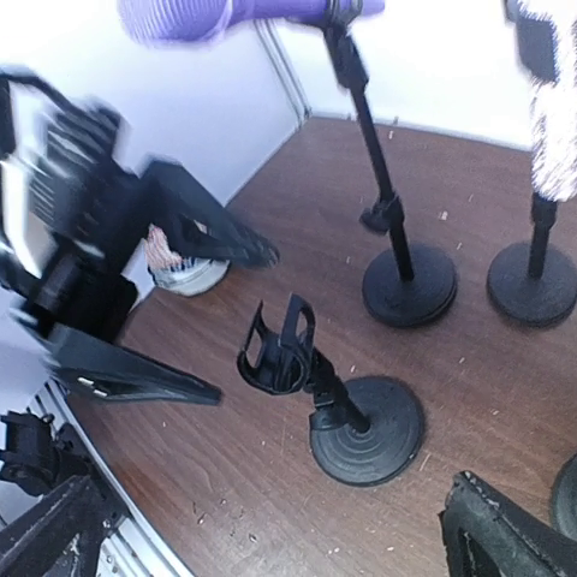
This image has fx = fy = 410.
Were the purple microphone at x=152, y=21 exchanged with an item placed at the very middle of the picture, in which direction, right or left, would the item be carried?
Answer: Left
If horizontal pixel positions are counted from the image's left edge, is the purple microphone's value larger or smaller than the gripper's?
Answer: Smaller
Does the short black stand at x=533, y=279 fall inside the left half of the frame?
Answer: No
